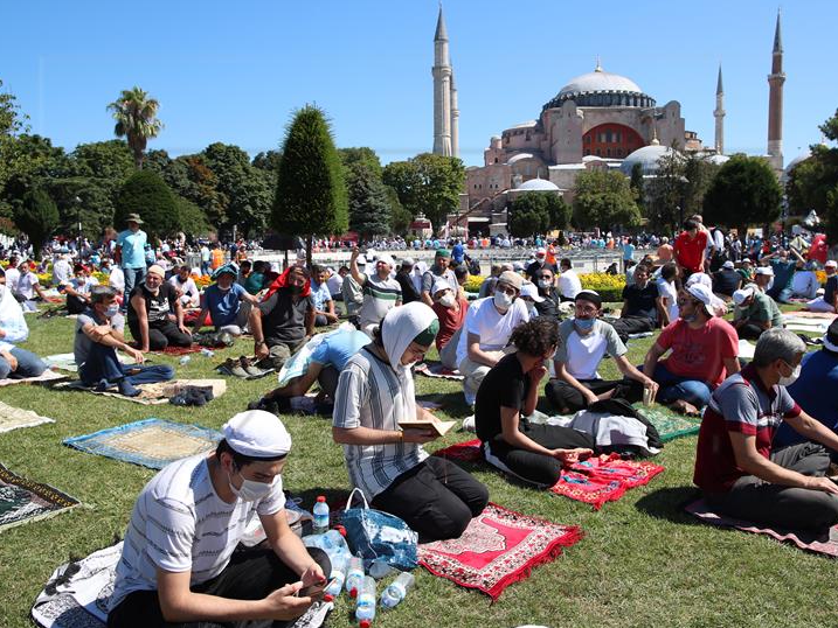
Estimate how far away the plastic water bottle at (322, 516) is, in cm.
361.3
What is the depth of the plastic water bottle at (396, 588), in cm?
322.7
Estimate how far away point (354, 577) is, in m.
3.289
